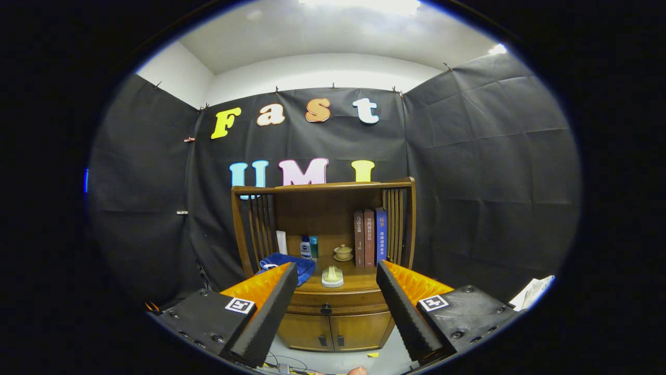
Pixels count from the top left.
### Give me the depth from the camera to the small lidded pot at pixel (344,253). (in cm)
~71.4 cm

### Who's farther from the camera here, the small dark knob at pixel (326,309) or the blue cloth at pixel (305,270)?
the blue cloth

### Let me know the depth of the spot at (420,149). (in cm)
~110.7 cm

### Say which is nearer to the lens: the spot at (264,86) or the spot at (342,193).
the spot at (342,193)

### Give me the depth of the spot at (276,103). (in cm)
~119.8 cm

